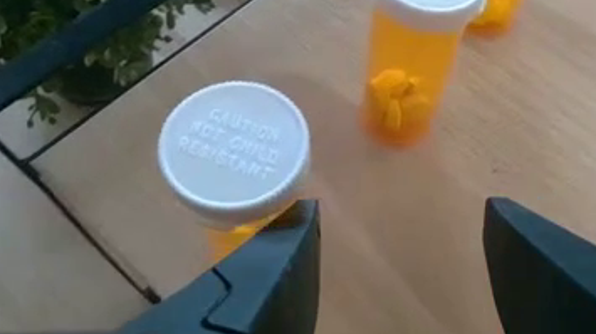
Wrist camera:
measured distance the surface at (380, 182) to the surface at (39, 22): 15 cm
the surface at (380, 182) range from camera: 16 cm
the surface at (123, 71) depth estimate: 23 cm
